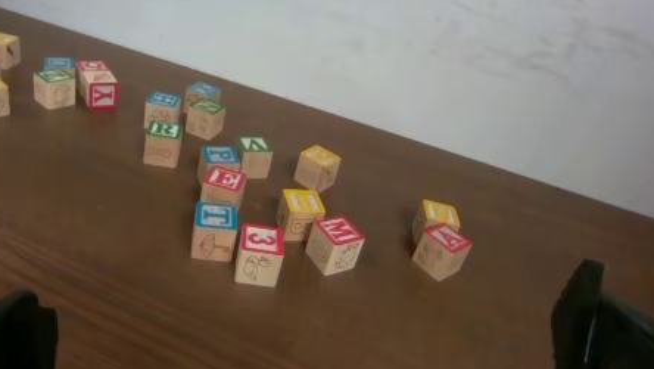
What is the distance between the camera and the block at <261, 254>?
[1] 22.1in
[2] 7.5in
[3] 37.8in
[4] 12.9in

[4] 12.9in

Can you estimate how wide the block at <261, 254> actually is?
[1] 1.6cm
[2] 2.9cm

[2] 2.9cm

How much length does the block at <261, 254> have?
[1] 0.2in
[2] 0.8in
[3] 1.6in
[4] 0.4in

[3] 1.6in

